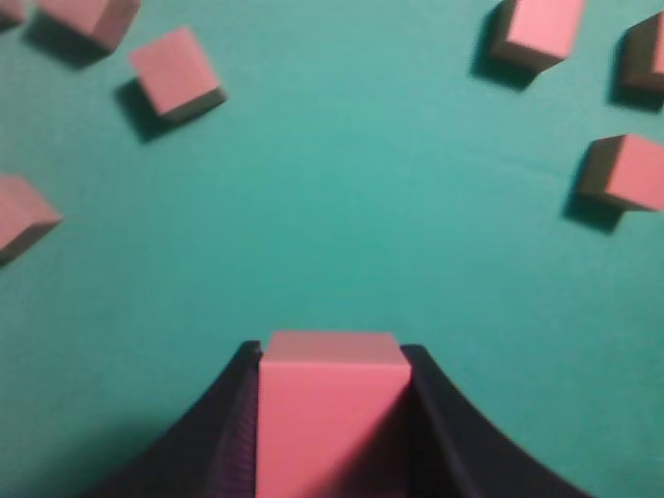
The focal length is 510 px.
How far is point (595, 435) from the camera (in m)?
0.281
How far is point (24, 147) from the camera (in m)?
0.250
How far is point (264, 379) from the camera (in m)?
0.102
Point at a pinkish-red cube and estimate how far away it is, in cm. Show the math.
Location: (535, 35)
Edge pixels: (498, 23), (574, 39)
Span in the image = sqrt((574 - 498)^2 + (39 - 23)^2) = 78 px
Physical span: about 3.6 cm
Distance = focal length * physical span / span in the image = 510 * 3.6 / 78 = 23.5 cm
